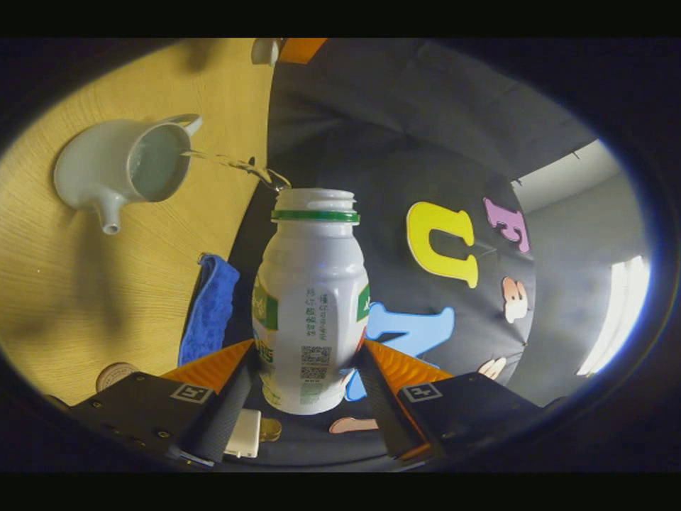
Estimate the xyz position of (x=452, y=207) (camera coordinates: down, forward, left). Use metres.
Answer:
(-0.167, 0.632, -0.354)

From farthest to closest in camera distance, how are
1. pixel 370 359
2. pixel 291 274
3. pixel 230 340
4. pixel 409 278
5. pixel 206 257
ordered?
pixel 409 278 > pixel 230 340 > pixel 206 257 > pixel 370 359 > pixel 291 274

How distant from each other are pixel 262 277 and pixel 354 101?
716mm

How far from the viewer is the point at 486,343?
2.069ft

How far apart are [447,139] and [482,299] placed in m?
0.600

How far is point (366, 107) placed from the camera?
1.829ft

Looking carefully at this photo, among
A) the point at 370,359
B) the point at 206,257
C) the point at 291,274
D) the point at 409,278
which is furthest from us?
the point at 409,278

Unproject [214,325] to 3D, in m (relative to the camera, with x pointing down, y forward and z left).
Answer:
(0.150, 0.359, 0.232)

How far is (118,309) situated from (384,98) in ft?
2.776

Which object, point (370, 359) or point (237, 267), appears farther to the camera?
point (237, 267)

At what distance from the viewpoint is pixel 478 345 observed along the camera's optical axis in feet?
2.035

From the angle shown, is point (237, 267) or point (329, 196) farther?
point (237, 267)

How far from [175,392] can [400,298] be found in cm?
56.2

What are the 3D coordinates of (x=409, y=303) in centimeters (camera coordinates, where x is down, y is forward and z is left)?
(14.1, 57.2, -18.7)

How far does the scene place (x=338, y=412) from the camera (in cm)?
45.1

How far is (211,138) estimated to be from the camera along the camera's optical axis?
0.747ft

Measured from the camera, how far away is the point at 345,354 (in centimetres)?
10.3

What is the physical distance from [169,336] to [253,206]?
39.0 cm

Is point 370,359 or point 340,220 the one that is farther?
point 370,359

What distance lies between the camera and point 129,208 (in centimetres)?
12.1

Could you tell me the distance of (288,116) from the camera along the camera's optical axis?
53.3cm

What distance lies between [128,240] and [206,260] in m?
0.178

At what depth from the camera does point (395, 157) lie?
592 mm
